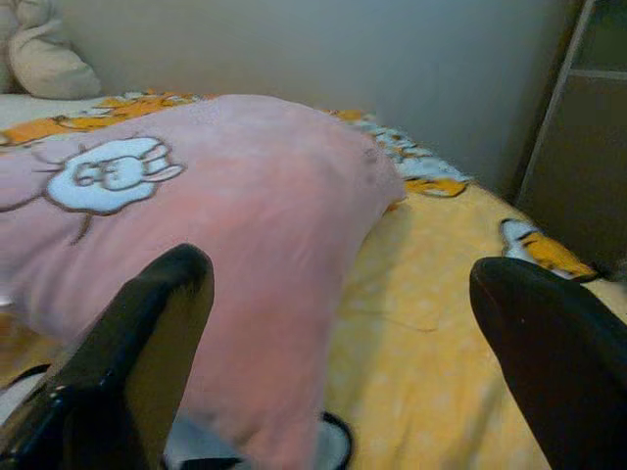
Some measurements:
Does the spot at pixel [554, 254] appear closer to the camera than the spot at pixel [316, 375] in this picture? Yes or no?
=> No.
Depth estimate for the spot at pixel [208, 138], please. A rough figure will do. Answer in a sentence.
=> The distance between the lens and the spot at pixel [208, 138] is 29 cm.
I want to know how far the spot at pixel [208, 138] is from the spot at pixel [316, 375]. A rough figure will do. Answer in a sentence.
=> The distance separating the spot at pixel [208, 138] and the spot at pixel [316, 375] is roughly 18 cm.
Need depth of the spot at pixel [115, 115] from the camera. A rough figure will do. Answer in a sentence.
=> The camera depth at the spot at pixel [115, 115] is 102 cm.
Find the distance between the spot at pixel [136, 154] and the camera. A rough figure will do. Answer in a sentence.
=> Along the camera's viewing axis, the spot at pixel [136, 154] is 26 cm out.
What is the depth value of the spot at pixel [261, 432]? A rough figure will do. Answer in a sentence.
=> The spot at pixel [261, 432] has a depth from the camera of 19 cm.
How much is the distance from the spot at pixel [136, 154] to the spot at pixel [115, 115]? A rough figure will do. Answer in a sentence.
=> From the spot at pixel [136, 154] to the spot at pixel [115, 115] it is 89 cm.
